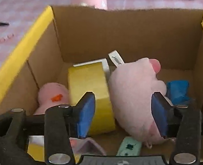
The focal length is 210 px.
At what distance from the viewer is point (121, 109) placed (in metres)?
0.241

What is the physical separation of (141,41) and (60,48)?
139mm

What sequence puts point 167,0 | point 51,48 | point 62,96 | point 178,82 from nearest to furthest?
1. point 62,96
2. point 178,82
3. point 51,48
4. point 167,0

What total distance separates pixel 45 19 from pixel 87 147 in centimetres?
18.2

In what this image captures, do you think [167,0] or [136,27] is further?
[167,0]

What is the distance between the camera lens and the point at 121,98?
24.1 centimetres

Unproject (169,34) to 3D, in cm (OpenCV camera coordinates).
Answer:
(9.9, -6.8, 29.2)

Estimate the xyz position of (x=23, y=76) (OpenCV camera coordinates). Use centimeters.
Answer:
(-9.6, -0.5, 25.3)

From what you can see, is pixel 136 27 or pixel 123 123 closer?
pixel 123 123

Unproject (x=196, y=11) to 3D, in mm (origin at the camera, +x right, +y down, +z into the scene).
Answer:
(130, -94, 259)

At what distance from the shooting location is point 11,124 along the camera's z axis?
0.080 metres

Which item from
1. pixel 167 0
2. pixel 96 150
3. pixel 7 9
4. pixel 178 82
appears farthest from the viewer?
pixel 7 9

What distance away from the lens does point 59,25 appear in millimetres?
323

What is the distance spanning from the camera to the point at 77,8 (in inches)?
11.60

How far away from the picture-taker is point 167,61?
0.332 metres

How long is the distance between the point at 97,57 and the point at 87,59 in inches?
0.74

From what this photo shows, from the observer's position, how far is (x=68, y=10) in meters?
0.299

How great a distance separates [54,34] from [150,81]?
0.172 m

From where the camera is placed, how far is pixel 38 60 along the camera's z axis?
11.33 inches

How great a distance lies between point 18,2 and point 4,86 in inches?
18.92

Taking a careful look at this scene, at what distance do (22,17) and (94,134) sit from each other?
0.396m

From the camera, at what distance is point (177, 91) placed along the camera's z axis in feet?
0.927

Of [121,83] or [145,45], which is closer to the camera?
[121,83]
